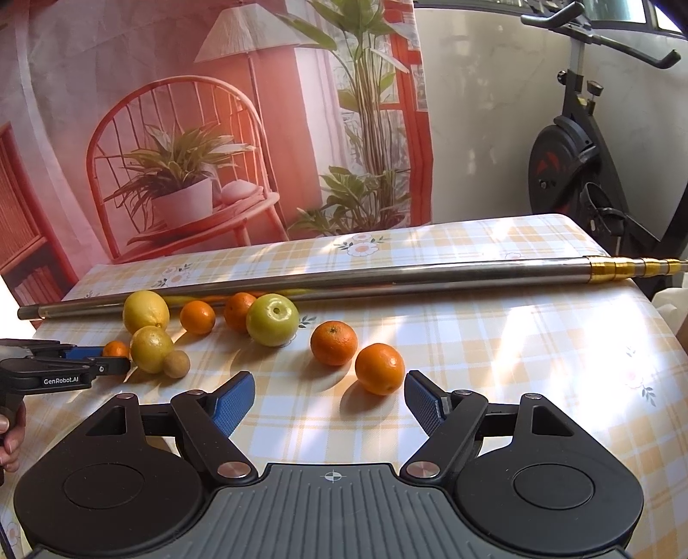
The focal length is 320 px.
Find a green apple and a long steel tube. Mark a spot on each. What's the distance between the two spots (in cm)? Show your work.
Green apple: at (273, 315), depth ~ 27.0 cm
Long steel tube: at (424, 278), depth ~ 29.4 cm
Difference in the image plane ~ 14.1 cm
Depth difference = 29.4 - 27.0 = 2.4 cm
Total distance = sqrt(difference in the image plane**2 + depth difference**2) = sqrt(14.1**2 + 2.4**2) = 14.3 cm
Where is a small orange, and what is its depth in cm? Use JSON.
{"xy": [197, 317], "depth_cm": 30.7}
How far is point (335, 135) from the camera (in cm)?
72.6
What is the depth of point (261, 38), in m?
0.508
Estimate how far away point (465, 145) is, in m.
1.141
